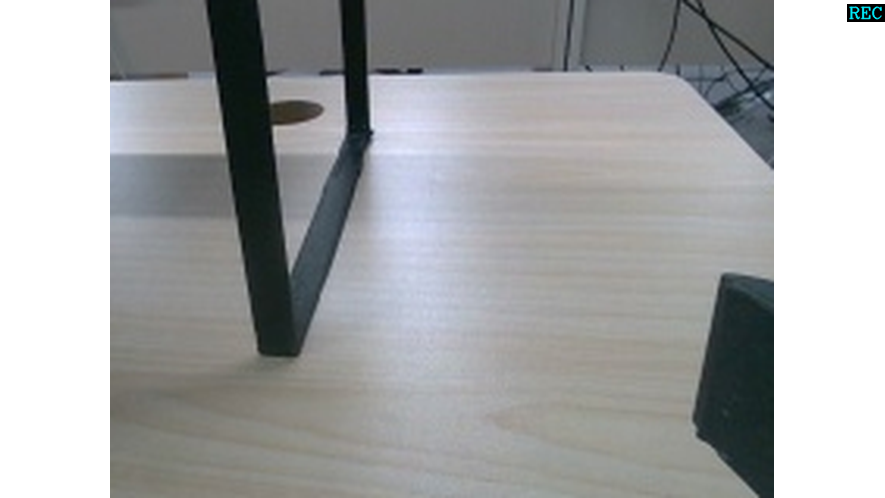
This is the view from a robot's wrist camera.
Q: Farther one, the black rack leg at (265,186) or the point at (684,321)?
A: point at (684,321)
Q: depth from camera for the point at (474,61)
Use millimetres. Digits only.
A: 1592
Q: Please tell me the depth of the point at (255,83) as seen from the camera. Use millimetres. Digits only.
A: 201
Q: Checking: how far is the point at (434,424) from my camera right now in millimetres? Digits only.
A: 225
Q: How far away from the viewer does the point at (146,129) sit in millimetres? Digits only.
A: 463
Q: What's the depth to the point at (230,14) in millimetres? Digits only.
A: 190
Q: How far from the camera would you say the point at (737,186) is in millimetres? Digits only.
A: 390
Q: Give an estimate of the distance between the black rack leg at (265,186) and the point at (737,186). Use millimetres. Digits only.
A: 273
